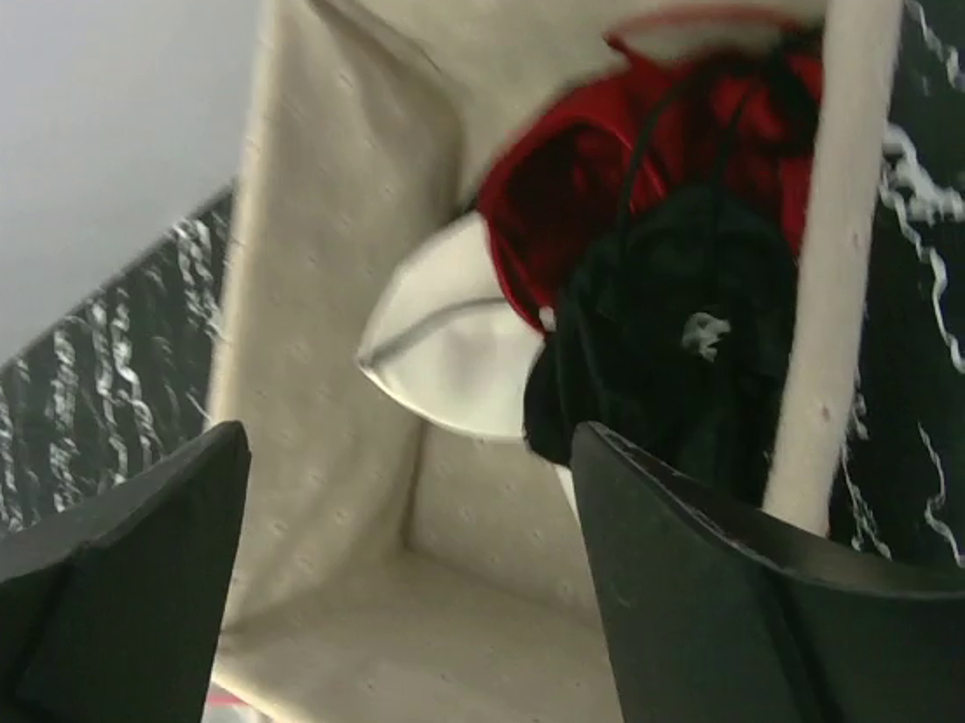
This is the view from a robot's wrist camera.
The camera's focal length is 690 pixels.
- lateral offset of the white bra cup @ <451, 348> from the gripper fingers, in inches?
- 0.8 in to the right.
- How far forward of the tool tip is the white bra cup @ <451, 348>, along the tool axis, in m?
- 0.143 m.
